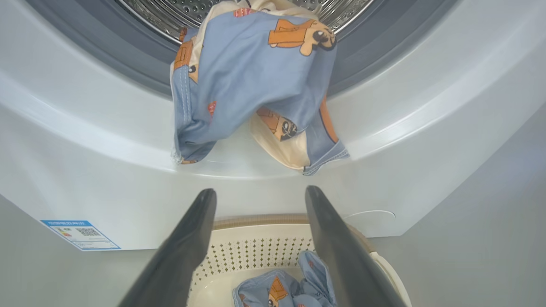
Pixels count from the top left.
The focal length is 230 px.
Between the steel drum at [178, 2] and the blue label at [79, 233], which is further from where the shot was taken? blue label
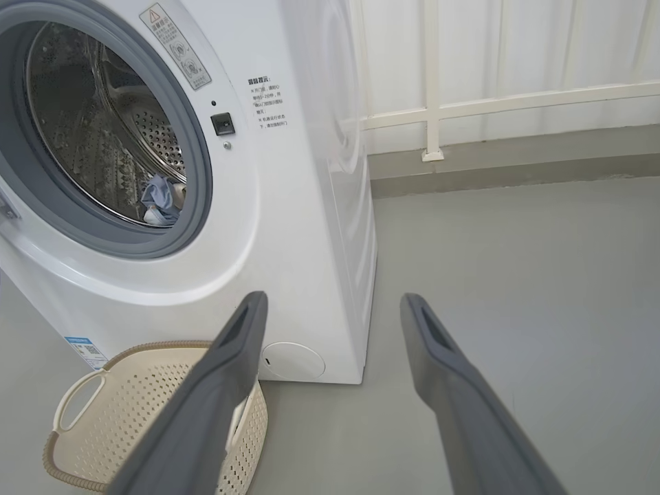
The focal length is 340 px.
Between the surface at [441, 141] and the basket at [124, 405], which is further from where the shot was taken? surface at [441, 141]
